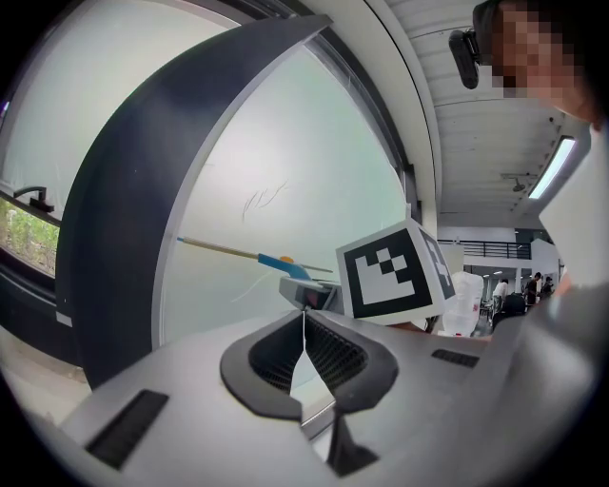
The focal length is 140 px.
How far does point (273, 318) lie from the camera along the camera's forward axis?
0.089 meters

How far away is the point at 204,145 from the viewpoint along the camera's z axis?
16.8 centimetres

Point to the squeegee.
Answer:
[277, 261]

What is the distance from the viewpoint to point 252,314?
0.254m

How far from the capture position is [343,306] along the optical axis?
98 mm

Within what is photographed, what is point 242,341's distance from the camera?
0.060m

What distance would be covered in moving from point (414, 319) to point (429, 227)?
2.649 m

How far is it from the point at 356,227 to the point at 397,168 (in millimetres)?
1573

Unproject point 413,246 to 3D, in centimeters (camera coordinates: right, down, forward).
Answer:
(7.1, 0.3, 7.9)

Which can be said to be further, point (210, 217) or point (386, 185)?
point (386, 185)

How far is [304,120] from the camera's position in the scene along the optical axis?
0.328m

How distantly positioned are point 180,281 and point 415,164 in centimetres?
219.8

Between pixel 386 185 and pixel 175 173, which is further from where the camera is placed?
pixel 386 185

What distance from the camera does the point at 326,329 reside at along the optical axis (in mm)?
78

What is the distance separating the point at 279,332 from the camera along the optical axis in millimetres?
76

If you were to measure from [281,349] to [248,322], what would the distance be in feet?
0.086

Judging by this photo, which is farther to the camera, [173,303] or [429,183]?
[429,183]

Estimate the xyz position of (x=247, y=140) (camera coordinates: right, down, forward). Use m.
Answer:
(-0.103, -0.193, 0.231)
